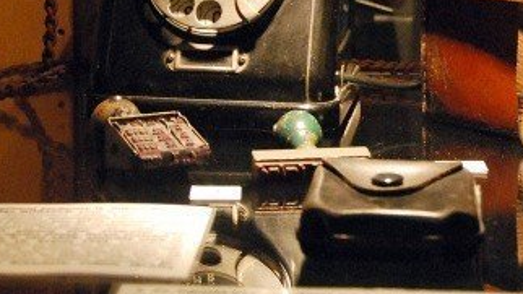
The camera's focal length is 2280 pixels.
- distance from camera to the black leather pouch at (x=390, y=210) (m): 1.20
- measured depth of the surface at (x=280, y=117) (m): 1.42
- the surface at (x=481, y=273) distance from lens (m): 1.20
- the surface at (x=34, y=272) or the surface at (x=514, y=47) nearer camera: surface at (x=34, y=272)
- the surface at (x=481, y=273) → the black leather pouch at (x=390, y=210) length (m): 0.06
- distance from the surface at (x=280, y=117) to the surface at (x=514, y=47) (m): 0.15
